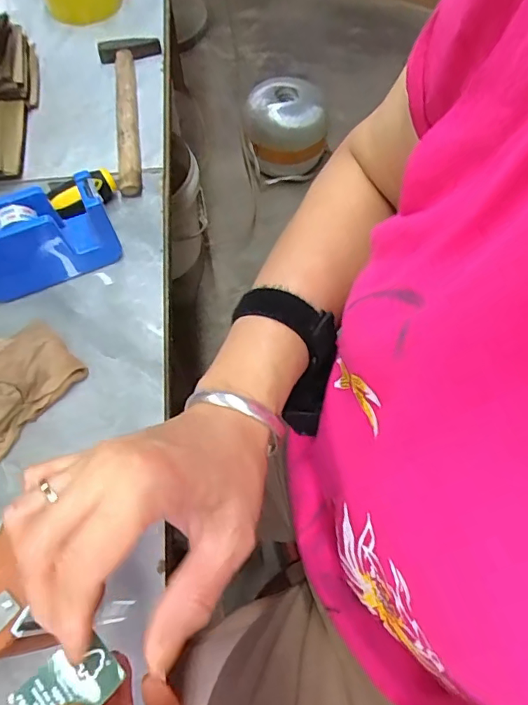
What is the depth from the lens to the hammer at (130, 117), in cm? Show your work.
Opposite edges: (116, 39), (139, 195)
Actual size across the view ≈ 18.1 cm
Apparent size = √((139 - 116)² + (195 - 39)²) = 158 px
Focal length ≈ 490 px
Depth = focal length · actual size / apparent size = 490 · 18.1 / 158 = 56.1 cm
